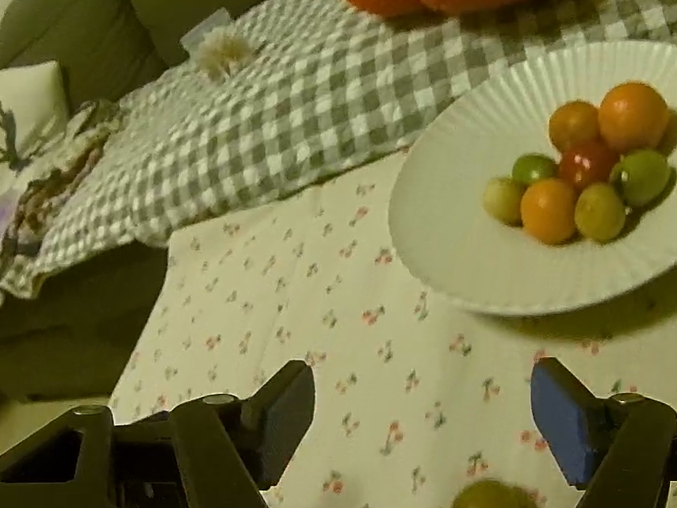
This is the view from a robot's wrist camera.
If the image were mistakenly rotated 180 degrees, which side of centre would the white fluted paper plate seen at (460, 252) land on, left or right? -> left
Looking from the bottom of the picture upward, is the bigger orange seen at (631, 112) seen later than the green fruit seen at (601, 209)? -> yes
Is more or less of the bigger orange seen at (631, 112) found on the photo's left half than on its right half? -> less
